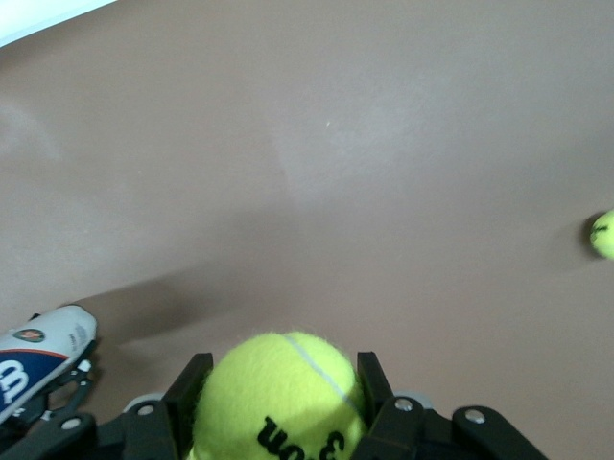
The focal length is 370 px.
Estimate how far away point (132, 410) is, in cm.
11.1
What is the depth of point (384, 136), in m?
0.503
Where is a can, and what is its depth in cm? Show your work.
Location: (41, 360)
Edge pixels: (13, 328), (54, 378)
Apparent size = sqrt((54 - 13)^2 + (378 - 328)^2) = 65 px
Real size: about 7.2 cm
Depth = focal length * real size / apparent size = 370 * 7.2 / 65 = 41.0 cm
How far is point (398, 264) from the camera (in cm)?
52.8
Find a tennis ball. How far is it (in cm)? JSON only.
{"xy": [282, 402], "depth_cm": 11.4}
